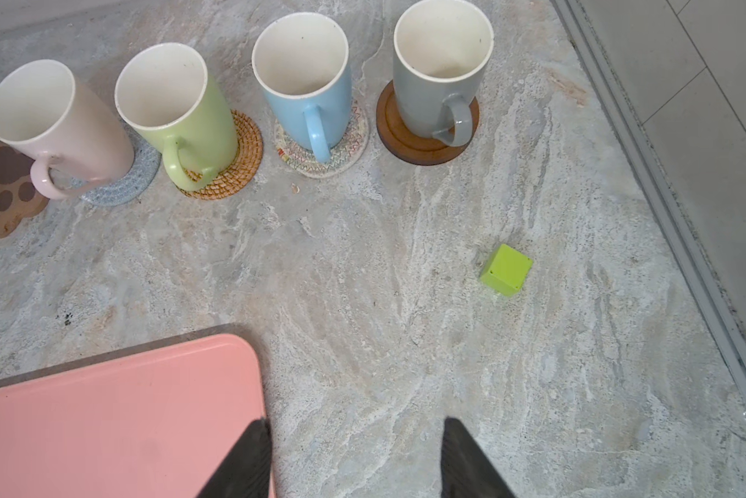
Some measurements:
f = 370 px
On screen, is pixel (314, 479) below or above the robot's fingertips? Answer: In the image, pixel (314, 479) is below the robot's fingertips.
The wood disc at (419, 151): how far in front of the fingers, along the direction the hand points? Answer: 31.6 cm more.
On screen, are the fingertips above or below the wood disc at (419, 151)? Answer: The fingertips appear below the wood disc at (419, 151) in the image.
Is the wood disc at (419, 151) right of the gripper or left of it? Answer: right
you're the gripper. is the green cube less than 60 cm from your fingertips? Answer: Yes.
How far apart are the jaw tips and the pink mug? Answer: About 43.4 cm.
